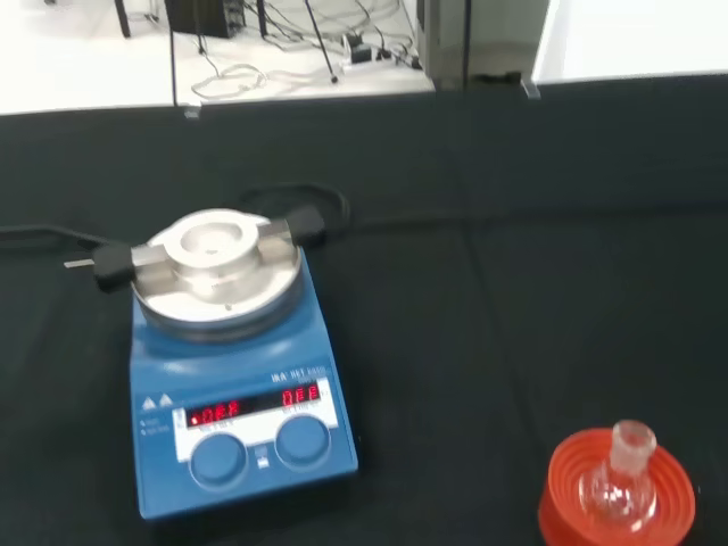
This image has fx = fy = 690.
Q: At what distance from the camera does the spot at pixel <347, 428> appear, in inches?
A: Roughly 20.8in.
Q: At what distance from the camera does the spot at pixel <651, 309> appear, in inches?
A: Roughly 26.4in.
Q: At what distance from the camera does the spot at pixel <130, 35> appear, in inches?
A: Roughly 121.9in.
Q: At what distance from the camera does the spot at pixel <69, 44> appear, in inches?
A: Roughly 119.4in.
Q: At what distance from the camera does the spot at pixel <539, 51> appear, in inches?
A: Roughly 98.4in.
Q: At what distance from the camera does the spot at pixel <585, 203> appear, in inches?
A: Roughly 31.9in.
